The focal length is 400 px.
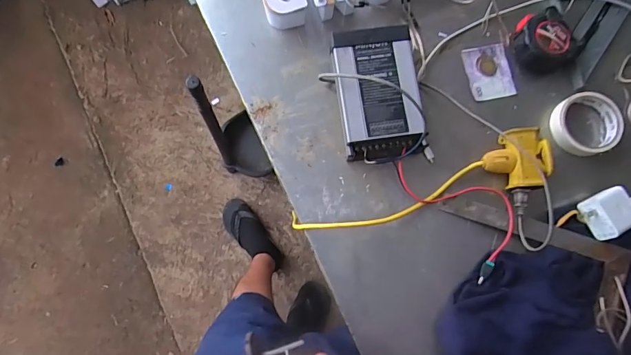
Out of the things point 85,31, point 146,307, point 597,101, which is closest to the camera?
point 597,101

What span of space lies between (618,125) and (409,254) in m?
0.364

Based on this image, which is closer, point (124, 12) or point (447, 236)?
point (447, 236)

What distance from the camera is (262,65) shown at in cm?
60.1

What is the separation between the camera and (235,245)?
4.292 feet

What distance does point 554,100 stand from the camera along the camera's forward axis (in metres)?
0.606

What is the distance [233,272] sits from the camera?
1289 millimetres

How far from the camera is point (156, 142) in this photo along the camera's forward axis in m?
1.362

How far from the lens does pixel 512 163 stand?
1.778 ft

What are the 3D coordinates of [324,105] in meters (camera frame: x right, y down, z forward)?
(0.014, -0.107, 0.588)

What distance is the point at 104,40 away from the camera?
1.410 metres

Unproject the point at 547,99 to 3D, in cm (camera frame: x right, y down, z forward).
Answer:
(36.0, -12.1, 61.1)

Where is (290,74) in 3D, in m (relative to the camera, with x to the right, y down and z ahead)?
(-0.038, -0.156, 0.597)

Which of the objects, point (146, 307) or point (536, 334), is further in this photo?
point (146, 307)

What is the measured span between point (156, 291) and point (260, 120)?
0.936 metres

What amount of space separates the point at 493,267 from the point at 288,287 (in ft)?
2.779

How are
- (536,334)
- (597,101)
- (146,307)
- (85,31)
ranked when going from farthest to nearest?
(85,31)
(146,307)
(597,101)
(536,334)

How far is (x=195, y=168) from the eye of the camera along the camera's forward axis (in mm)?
1348

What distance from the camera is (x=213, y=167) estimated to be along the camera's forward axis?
1346 mm

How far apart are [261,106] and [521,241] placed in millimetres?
406

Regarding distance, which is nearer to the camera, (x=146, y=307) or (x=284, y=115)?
(x=284, y=115)

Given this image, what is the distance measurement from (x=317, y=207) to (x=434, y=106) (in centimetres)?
22.7

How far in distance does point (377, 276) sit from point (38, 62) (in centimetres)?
145.1
